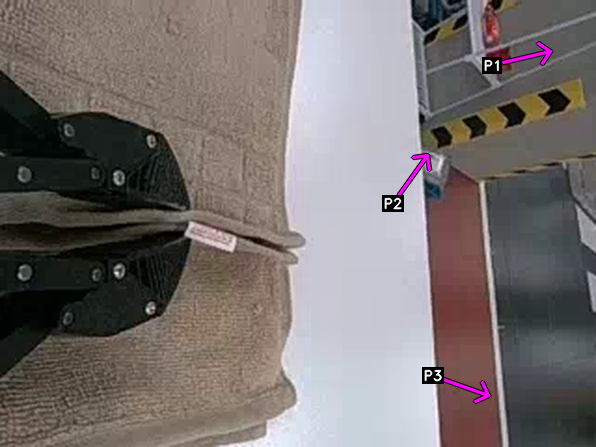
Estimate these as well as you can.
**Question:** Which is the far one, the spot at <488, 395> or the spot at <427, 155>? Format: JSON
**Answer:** {"estimate": "spot at <488, 395>"}

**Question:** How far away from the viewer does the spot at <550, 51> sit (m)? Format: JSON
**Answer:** {"estimate_m": 1.77}

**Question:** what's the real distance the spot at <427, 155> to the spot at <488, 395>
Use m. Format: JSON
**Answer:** {"estimate_m": 1.56}

